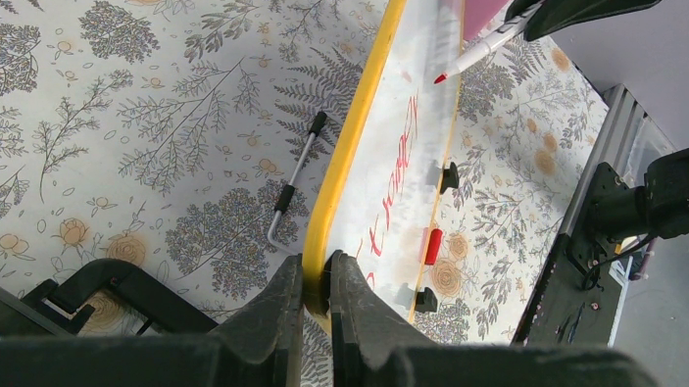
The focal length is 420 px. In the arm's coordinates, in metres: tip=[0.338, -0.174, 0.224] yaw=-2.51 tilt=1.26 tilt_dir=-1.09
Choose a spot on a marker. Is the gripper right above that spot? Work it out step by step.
Marker: at (512, 27)
Going straight down, the gripper lands at: (210, 321)
Gap right in the image: about 0.114 m
Gap up in the image: about 0.148 m
Image right, in the arm's axes = (cos(yaw), sin(yaw)) = (cos(-2.51), sin(-2.51)) = (-0.807, -0.590)
Image up, in the arm's axes = (-sin(yaw), cos(yaw)) = (0.590, -0.807)
Move = gap right * image right + gap up * image up = 0.114 * (-0.807, -0.590) + 0.148 * (0.590, -0.807) = (-0.005, -0.187) m
Goal = tip + move = (0.338, -0.174) + (-0.005, -0.187) = (0.333, -0.361) m
Distance to move = sqrt((-0.005)^2 + (-0.187)^2) = 0.187 m
Lined up (within 0.02 m)? 0.187 >= 0.02, so no
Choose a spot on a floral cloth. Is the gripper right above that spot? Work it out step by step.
Floral cloth: at (120, 91)
Going straight down, the gripper lands at: (210, 321)
Gap right in the image: about -0.094 m
Gap up in the image: about 0.181 m
Image right, in the arm's axes = (cos(yaw), sin(yaw)) = (cos(-2.51), sin(-2.51)) = (-0.807, -0.590)
Image up, in the arm's axes = (-sin(yaw), cos(yaw)) = (0.590, -0.807)
Move = gap right * image right + gap up * image up = -0.094 * (-0.807, -0.590) + 0.181 * (0.590, -0.807) = (0.183, -0.091) m
Goal = tip + move = (0.338, -0.174) + (0.183, -0.091) = (0.521, -0.265) m
Distance to move = sqrt(0.183^2 + (-0.091)^2) = 0.204 m
Lined up (within 0.02 m)? 0.204 >= 0.02, so no
